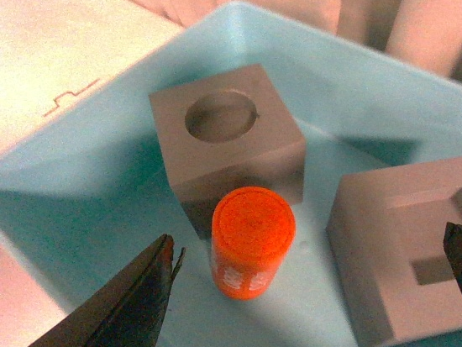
* **remaining stroke from the jaw tips to the blue box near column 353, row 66 (mm):** 186
* **claw alignment to the blue box (mm):** right by 57, up by 4
* **Hand cam up/down from the tool axis for the orange cylinder:** down
* **left or right from the gripper to the orange cylinder:** left
* **remaining stroke from the jaw tips to the orange cylinder (mm):** 51
